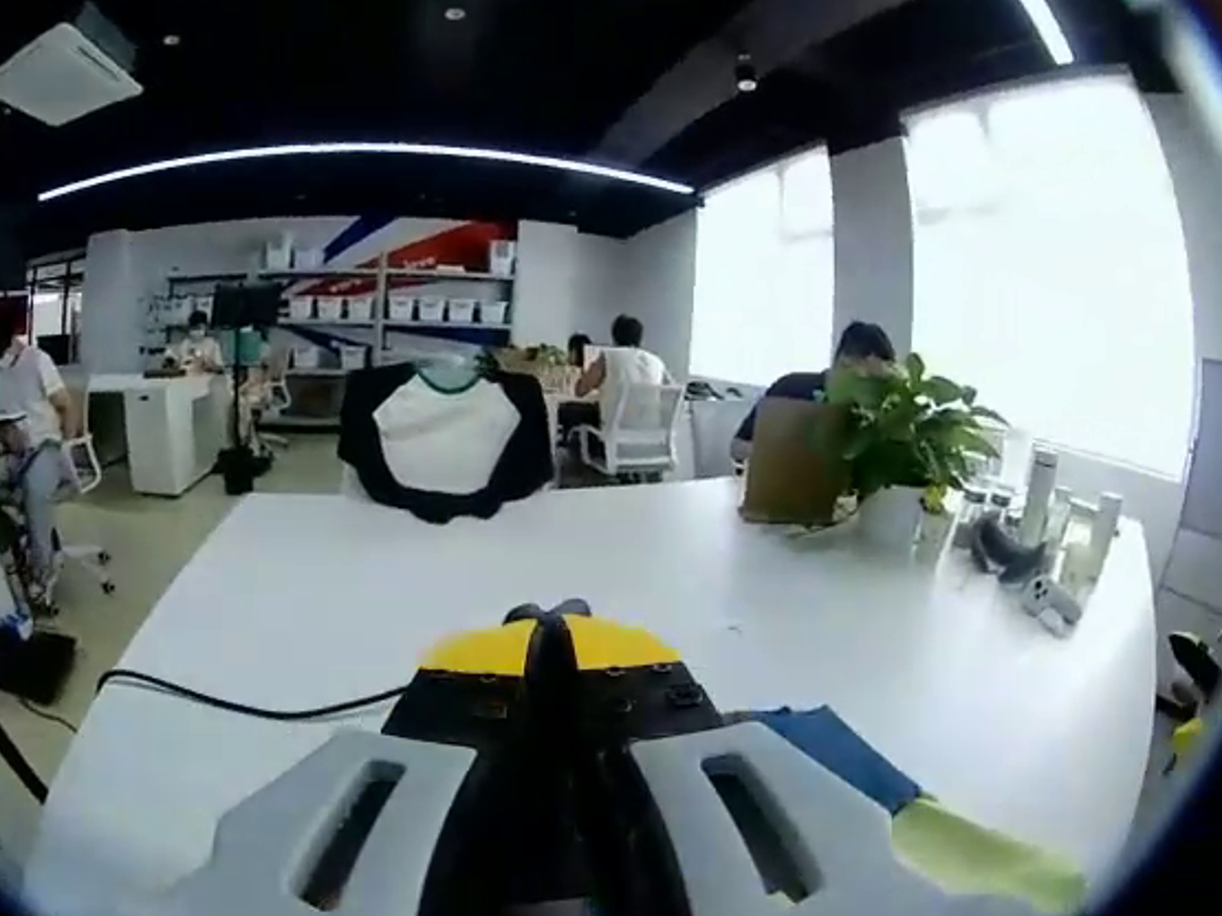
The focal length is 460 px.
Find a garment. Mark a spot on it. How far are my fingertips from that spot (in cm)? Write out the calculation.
Where the fingertips would meet: at (546, 591), depth ≈ 12.4 cm
Garment: at (443, 452), depth ≈ 98.0 cm
Forward = object depth - fingertip depth = 98.0 - 12.4 = 85.6 cm
Right of the fingertips ≈ -24.0 cm
Down from the fingertips ≈ 3.5 cm
Straight-line distance = √(forward² + right² + down²) = √(85.6² + (-24.0)² + 3.5²) = 89.0 cm
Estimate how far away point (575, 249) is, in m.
5.207
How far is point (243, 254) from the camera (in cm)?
415.5
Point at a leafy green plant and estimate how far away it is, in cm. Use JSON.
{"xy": [914, 430], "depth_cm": 63.2}
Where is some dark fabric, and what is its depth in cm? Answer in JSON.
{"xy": [522, 472], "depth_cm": 102.2}
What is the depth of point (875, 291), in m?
2.200
